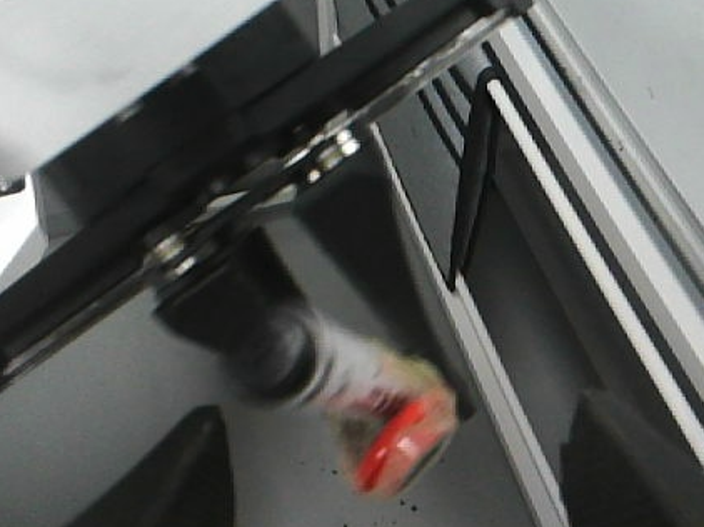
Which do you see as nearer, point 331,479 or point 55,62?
point 55,62

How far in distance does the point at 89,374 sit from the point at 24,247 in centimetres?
78.9

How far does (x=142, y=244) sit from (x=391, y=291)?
5.7 cm

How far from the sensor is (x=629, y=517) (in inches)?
3.55

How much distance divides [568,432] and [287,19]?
1.723 ft

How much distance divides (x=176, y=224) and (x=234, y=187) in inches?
0.58

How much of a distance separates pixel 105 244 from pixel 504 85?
0.419 m

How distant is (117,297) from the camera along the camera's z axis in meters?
0.190

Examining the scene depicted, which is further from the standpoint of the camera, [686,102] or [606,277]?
[606,277]

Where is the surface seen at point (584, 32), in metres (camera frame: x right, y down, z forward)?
(0.120, -0.119, 0.412)

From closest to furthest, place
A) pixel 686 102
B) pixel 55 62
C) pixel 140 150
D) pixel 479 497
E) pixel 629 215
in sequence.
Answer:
1. pixel 55 62
2. pixel 140 150
3. pixel 686 102
4. pixel 629 215
5. pixel 479 497

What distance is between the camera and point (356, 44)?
0.573ft

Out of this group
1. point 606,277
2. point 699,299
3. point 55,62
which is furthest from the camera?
point 606,277

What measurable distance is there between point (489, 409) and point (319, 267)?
0.596 meters

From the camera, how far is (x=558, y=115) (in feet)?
1.520

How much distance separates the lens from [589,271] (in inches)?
19.62

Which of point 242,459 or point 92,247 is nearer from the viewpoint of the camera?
point 92,247

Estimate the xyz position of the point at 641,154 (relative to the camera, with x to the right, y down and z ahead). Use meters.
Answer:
(0.139, -0.053, 0.386)

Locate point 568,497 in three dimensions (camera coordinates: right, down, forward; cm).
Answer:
(3.1, 3.4, 11.7)

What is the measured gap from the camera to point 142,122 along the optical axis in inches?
6.45

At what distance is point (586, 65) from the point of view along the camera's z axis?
1.366 ft

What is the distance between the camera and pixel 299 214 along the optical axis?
0.179m

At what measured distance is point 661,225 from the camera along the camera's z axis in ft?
1.306
